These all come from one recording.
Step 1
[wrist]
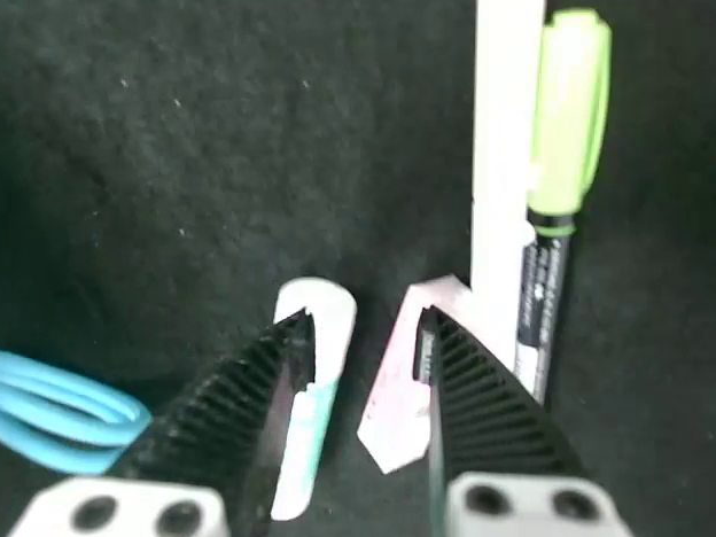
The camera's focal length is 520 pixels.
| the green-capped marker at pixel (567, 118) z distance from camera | 109 millimeters |
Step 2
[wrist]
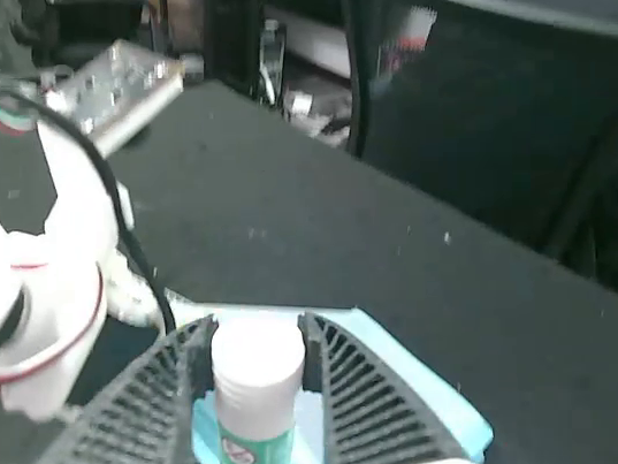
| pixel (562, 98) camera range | 574 millimeters |
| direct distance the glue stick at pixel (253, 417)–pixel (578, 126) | 574 millimeters |
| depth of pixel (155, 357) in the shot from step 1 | 160 millimeters |
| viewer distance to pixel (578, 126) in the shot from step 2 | 578 millimeters |
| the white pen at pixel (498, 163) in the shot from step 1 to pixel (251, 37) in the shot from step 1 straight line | 60 millimeters |
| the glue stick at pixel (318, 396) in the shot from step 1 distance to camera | 137 millimeters |
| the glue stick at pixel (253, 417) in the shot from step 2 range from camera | 116 millimeters |
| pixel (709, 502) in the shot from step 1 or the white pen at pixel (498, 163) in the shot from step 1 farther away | Pixel (709, 502) in the shot from step 1 |
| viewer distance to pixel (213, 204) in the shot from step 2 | 485 millimeters |
